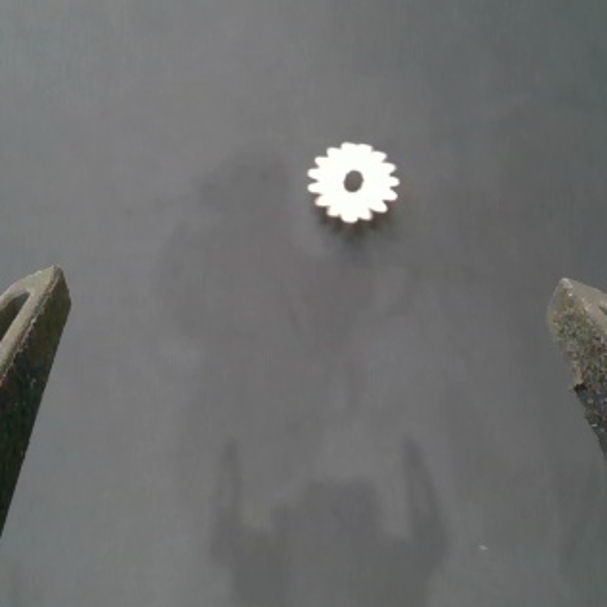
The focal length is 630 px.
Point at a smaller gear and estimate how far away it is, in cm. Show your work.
Position in the image: (354, 177)
Endpoints: (315, 199), (391, 165)
Size in pixels = √((391 - 315)² + (199 - 165)²) = 83 px
Real size ≈ 5.0 cm
Depth = focal length · real size / size in pixels = 630 · 5.0 / 83 = 38.0 cm
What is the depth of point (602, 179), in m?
0.394
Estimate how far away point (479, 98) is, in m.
0.416
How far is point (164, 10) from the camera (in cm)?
45.6
